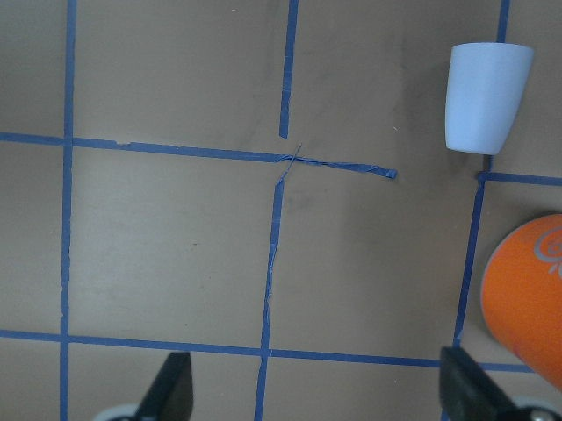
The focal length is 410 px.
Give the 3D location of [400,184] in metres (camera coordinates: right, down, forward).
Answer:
(0.140, -0.032, 0.481)

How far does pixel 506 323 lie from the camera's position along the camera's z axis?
0.44 metres

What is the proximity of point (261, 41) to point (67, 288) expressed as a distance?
1.214 ft

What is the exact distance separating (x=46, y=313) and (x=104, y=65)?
0.30 meters

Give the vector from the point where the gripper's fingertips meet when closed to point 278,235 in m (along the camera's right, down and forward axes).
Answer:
(-0.016, -0.030, 0.326)

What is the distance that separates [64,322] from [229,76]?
1.168 feet

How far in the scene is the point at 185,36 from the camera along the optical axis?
45.3cm

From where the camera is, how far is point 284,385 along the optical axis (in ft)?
1.69

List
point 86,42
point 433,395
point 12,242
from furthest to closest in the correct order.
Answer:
point 433,395
point 12,242
point 86,42

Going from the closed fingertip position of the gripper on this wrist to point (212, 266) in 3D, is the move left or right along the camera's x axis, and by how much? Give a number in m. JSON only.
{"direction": "left", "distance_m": 0.096}

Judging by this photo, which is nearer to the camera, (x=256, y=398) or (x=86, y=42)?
(x=86, y=42)

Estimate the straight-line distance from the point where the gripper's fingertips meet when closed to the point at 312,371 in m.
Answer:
0.38

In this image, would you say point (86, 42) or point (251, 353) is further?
point (251, 353)

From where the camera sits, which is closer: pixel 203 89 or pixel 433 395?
pixel 203 89

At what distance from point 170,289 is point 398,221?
28.6 cm

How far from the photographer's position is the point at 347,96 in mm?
466

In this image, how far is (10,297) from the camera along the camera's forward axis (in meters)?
0.49

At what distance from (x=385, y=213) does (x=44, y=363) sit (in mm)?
459

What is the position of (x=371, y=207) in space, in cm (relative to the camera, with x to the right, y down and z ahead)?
(10.6, -0.5, 48.4)

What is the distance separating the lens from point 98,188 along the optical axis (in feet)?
1.56

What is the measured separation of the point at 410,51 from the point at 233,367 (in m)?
0.43

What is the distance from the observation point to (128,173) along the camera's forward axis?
47.3 cm

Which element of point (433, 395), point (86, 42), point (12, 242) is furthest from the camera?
point (433, 395)

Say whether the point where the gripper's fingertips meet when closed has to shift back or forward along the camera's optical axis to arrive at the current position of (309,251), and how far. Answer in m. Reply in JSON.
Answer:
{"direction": "forward", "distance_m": 0.330}

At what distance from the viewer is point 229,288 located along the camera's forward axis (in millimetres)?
495

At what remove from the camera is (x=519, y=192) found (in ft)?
1.59

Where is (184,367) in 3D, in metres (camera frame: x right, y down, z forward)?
(-0.032, 0.052, 0.135)
